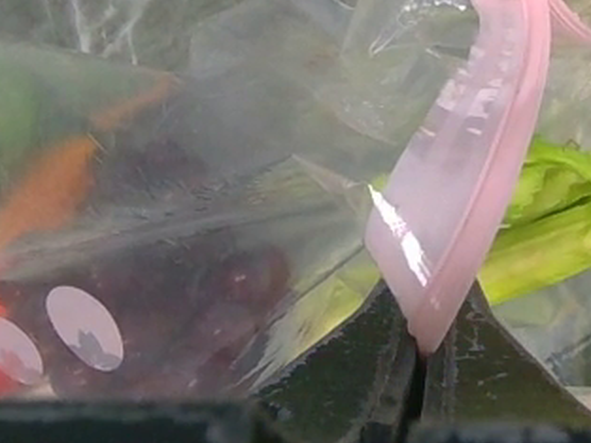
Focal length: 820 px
Prompt: How far away does the surface at 282,65 sit from the point where this was shot, in millimeters?
Response: 397 mm from the camera.

Prompt: How far away does the surface at 503,383 sit from the point where this was shot, in millimeters?
Response: 84 mm from the camera.

Prompt: How far away does the surface at 93,117 sit from the point where this was shot, in millimeters?
Response: 390 mm from the camera.

Prompt: How far away does the surface at 403,400 sit from the point where this was shot, in millimeters?
Response: 84 mm from the camera.

Prompt: How far away does the surface at 376,391 sit from the point where this was shot, in millimeters?
Response: 84 mm from the camera.

Prompt: How far away does the surface at 384,304 sit from the point where this was shot, in millimeters?
Response: 112 mm from the camera.

